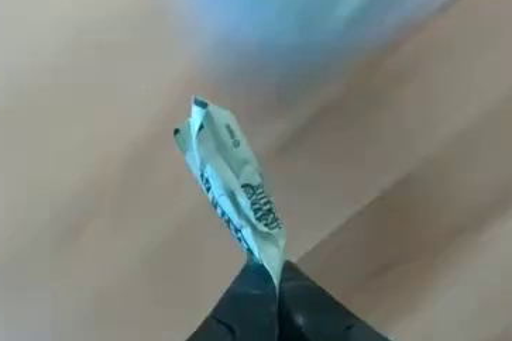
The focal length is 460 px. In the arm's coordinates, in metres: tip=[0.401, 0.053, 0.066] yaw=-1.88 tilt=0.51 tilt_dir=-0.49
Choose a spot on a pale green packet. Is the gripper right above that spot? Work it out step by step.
Pale green packet: at (234, 168)
Going straight down, the gripper lands at: (247, 283)
Gap right in the picture ≈ -0.010 m
Gap up in the picture ≈ 0.027 m
Picture right, in the arm's axes = (cos(yaw), sin(yaw)) = (cos(-1.88), sin(-1.88)) = (-0.304, -0.953)
Picture up, in the arm's axes = (-sin(yaw), cos(yaw)) = (0.953, -0.304)
Move = gap right * picture right + gap up * picture up = -0.010 * (-0.304, -0.953) + 0.027 * (0.953, -0.304) = (0.029, 0.001) m
New position = tip + move = (0.401, 0.053) + (0.029, 0.001) = (0.430, 0.054) m
Distance to move = sqrt(0.029^2 + 0.001^2) = 0.029 m
Lined up (within 0.02 m)? 0.029 >= 0.02, so no
